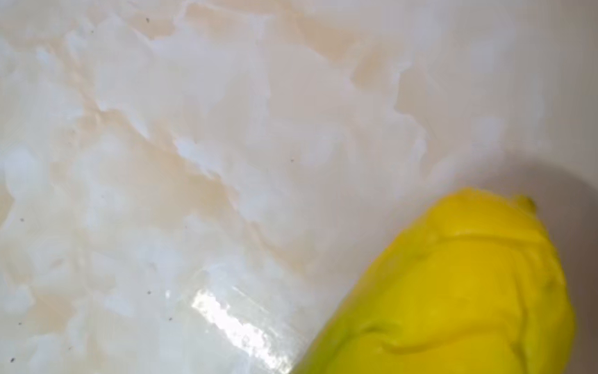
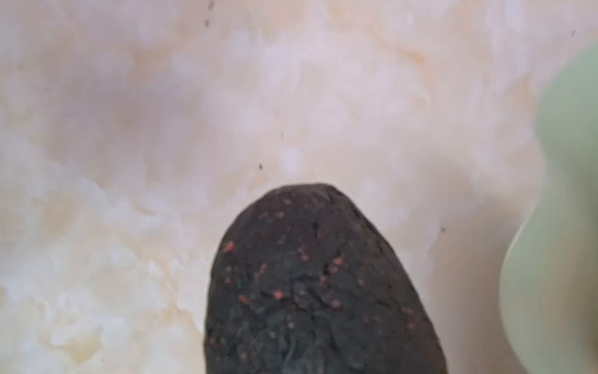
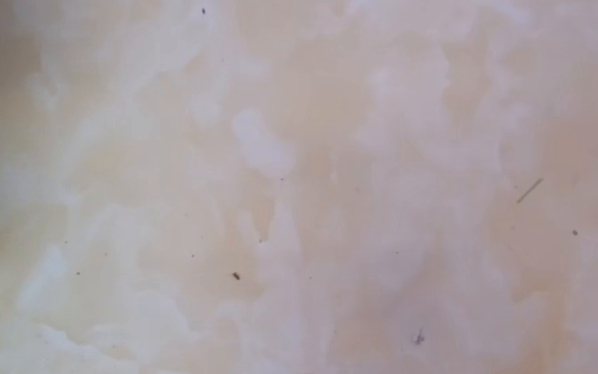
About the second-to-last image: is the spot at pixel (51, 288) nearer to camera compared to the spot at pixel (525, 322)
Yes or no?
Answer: No
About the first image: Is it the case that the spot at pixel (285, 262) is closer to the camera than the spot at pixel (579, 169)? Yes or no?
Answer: No
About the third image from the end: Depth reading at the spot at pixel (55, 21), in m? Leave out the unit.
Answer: 0.153
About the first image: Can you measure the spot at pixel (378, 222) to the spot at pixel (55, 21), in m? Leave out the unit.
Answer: 0.113
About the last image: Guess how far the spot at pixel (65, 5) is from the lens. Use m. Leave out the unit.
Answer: 0.180
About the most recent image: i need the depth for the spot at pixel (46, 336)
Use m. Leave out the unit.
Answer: 0.163
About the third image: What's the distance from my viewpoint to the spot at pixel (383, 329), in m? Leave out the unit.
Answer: 0.149
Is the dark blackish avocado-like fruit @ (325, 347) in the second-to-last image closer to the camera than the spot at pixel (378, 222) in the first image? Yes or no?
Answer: Yes
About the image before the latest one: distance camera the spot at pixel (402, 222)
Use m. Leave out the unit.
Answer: 0.220
